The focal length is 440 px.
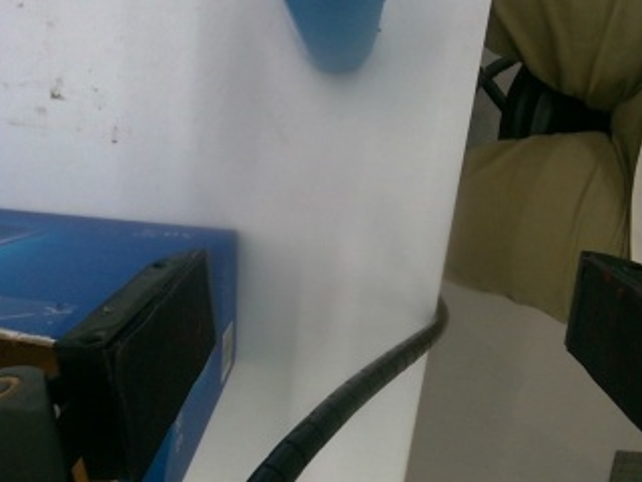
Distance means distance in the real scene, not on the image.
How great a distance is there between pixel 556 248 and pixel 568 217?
30 millimetres

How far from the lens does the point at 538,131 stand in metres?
0.476

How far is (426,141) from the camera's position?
281 millimetres

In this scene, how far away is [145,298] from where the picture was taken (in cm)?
7.9

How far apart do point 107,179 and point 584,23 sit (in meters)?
0.417

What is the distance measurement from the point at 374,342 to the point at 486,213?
188 millimetres

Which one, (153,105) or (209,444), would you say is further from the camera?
(209,444)

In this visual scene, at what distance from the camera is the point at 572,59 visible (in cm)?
40.4

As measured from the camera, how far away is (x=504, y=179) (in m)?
0.413

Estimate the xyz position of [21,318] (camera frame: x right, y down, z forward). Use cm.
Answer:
(-9.4, 2.4, 14.3)

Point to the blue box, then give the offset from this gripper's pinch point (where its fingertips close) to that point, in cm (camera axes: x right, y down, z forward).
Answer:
[43,262], offset (-14.3, 0.2, 9.3)

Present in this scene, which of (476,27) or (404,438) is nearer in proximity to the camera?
(476,27)

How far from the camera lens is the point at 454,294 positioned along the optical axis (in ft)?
3.143

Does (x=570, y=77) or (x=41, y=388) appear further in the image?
(x=570, y=77)

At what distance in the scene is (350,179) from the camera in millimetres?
288

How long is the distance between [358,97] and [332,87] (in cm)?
1.8

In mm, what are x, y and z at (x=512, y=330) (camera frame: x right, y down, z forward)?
(439, 204, 968)

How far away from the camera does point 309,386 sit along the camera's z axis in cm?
32.3
